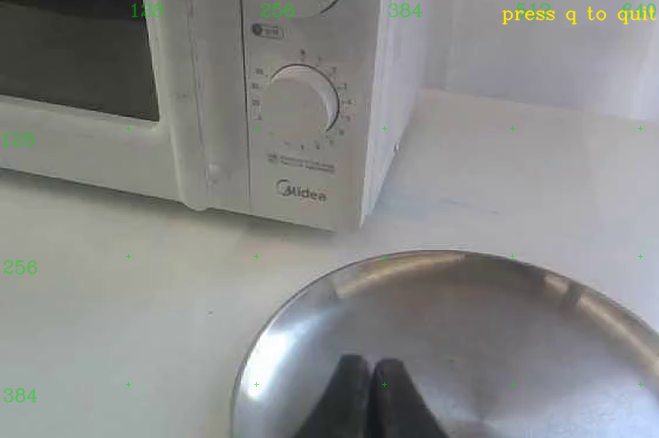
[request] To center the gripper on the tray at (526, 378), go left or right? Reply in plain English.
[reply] Aligning the TCP with the tray at (526, 378) requires a shift to the right.
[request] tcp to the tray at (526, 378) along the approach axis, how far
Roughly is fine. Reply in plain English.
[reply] Looking down the gripper's axis, the fingertips are behind the tray at (526, 378) by 7 inches.
